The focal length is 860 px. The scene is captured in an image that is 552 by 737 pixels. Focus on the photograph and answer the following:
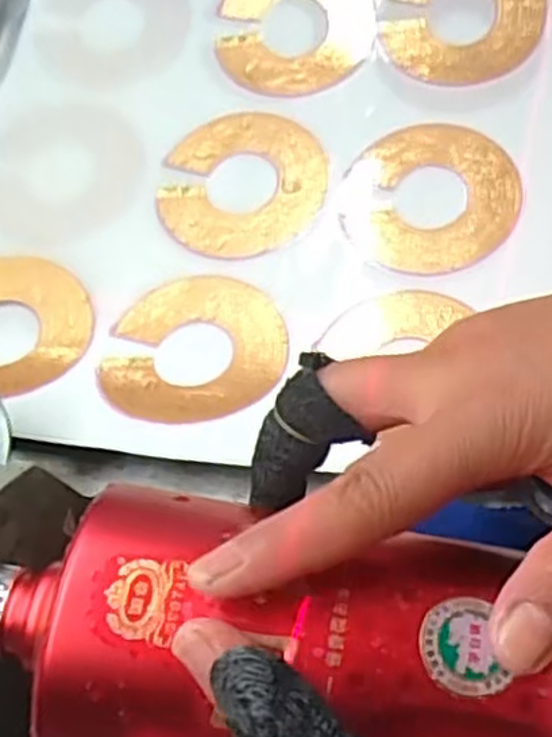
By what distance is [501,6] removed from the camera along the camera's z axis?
45.6cm

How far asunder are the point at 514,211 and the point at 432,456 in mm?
225

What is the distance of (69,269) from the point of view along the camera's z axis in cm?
43.8

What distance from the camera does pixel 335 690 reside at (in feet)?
0.660

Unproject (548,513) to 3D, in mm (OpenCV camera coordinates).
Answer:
(77, 41, 232)

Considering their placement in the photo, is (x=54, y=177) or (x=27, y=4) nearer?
(x=54, y=177)

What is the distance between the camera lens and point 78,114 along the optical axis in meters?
0.487

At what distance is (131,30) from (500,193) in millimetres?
231

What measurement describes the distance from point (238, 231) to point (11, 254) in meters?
0.111

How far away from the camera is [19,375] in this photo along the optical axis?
41.0 centimetres

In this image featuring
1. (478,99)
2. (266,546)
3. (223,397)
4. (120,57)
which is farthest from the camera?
(120,57)

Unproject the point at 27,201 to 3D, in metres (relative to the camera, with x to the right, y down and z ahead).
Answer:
(-0.120, -0.080, 0.461)

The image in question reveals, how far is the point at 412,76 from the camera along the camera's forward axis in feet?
1.476

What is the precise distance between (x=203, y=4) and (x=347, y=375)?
0.324 metres

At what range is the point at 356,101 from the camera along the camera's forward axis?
1.468ft

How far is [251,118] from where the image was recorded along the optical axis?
460 millimetres

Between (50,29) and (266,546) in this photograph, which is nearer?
(266,546)

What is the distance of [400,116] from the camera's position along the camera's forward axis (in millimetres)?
442

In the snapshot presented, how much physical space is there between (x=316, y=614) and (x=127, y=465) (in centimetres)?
16.9

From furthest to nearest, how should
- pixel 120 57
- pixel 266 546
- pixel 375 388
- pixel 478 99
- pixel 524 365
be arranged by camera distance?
pixel 120 57 > pixel 478 99 > pixel 375 388 > pixel 524 365 > pixel 266 546

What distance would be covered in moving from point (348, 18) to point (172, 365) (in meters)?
0.222

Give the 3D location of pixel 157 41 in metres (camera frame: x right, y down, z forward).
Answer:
(-0.060, -0.174, 0.501)

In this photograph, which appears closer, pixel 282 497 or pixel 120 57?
pixel 282 497
